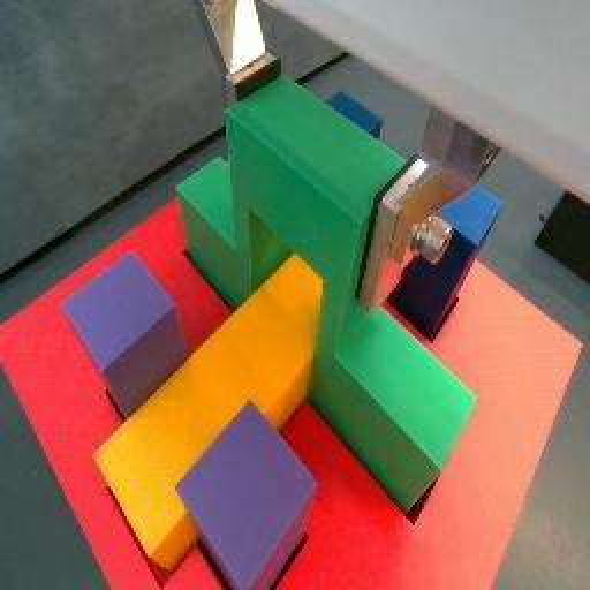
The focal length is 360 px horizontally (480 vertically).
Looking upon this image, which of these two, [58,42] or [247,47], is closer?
[247,47]

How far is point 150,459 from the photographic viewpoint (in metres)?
0.13

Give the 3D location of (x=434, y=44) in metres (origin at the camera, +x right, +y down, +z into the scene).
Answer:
(0.026, -0.034, 0.063)

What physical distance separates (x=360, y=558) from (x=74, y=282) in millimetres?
184

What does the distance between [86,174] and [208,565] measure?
253 millimetres

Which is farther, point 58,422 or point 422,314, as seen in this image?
point 422,314

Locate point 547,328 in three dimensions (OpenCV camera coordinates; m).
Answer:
(0.149, 0.013, 0.205)

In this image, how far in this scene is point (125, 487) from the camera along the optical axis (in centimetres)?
12.6

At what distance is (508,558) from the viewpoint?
19.7 centimetres

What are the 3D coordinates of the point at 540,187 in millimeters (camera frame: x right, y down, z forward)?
(250, -82, 354)

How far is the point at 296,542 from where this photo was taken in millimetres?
130

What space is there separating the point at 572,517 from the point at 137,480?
9.43 inches

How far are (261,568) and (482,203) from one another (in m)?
0.15

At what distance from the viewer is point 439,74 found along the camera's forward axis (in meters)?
0.07

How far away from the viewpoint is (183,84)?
334 mm

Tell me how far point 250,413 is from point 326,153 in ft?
0.23

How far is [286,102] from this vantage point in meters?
0.14

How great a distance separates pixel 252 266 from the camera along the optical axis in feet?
0.56

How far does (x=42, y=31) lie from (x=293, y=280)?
256mm

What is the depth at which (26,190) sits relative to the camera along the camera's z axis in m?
0.27

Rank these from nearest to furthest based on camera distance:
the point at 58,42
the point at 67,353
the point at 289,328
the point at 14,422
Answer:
1. the point at 289,328
2. the point at 67,353
3. the point at 14,422
4. the point at 58,42

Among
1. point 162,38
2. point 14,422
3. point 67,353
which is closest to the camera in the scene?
point 67,353

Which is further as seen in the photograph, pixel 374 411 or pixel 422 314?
pixel 422 314
